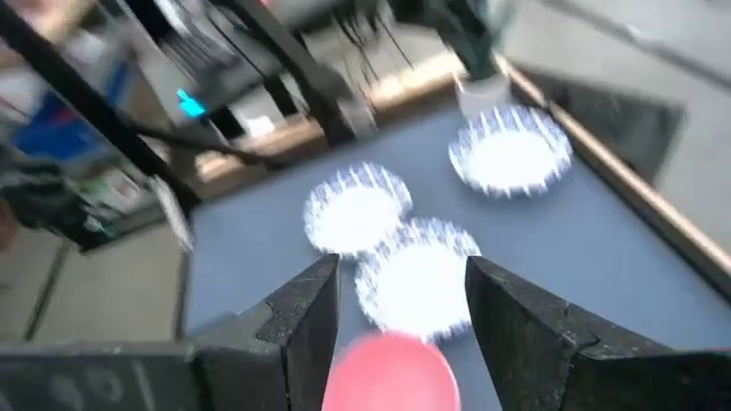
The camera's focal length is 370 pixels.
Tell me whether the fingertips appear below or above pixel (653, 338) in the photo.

above

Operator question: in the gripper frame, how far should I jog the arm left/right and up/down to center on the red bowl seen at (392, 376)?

right by 0.018 metres / down by 0.306 metres

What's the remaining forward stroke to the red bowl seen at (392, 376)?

0.261 metres

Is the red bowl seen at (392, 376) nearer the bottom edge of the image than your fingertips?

yes

